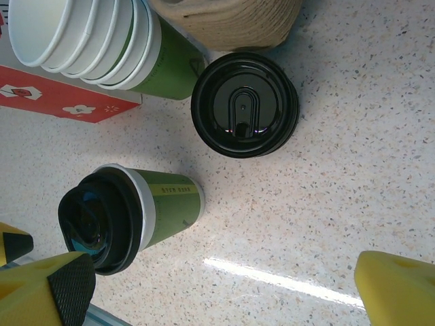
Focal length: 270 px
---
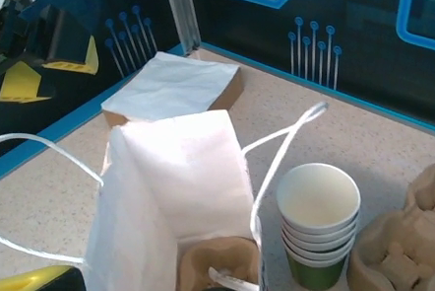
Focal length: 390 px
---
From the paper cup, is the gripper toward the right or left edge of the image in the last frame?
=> left
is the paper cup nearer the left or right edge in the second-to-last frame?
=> left
